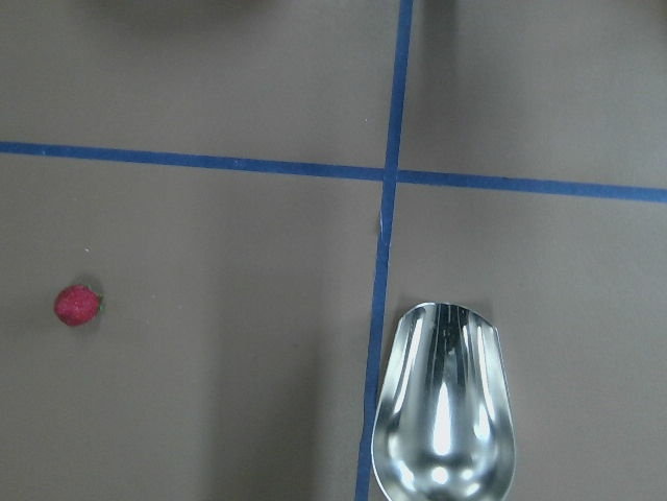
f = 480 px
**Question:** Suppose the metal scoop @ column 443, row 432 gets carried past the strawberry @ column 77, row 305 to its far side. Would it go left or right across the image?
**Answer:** left

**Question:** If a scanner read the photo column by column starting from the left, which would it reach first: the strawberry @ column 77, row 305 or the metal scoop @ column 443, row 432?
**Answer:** the strawberry

